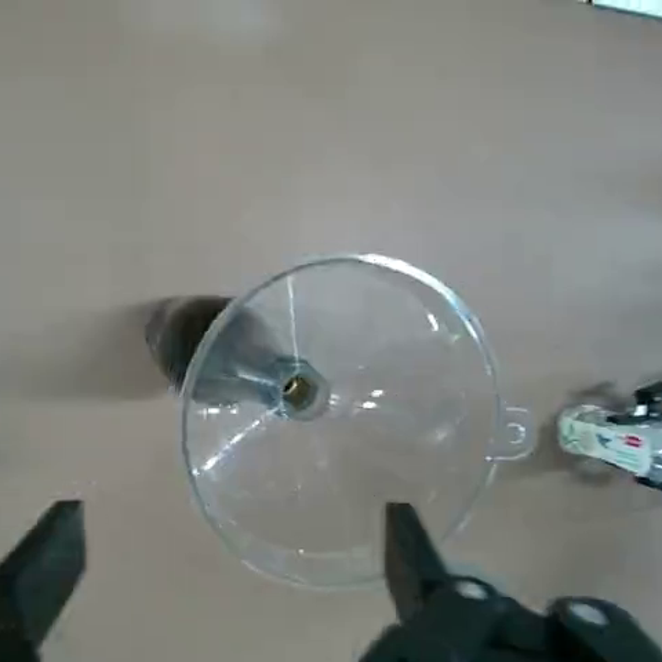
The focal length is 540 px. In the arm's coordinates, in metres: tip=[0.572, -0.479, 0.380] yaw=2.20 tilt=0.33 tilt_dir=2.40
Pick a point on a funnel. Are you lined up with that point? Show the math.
Funnel: at (308, 400)
Spot straight below the gripper: (136, 368)
Error right in the image ≈ 0.062 m
Error up in the image ≈ 0.013 m (as if seen from straight overhead; perspective puts the point's pixel below the landing spot)
Image right, in the arm's axes = (cos(yaw), sin(yaw)) = (cos(2.20), sin(2.20)) = (-0.589, 0.808)
Image up, in the arm's axes = (-sin(yaw), cos(yaw)) = (-0.808, -0.589)
Move = error right × image right + error up × image up = 0.062 × (-0.589, 0.808) + 0.013 × (-0.808, -0.589) = (-0.047, 0.042) m
Target = tip + move = (0.572, -0.479) + (-0.047, 0.042) = (0.525, -0.437) m
Distance to move = √((-0.047)² + 0.042²) = 0.063 m
Lined up (within 0.02 m)? 0.063 ≥ 0.02, so no
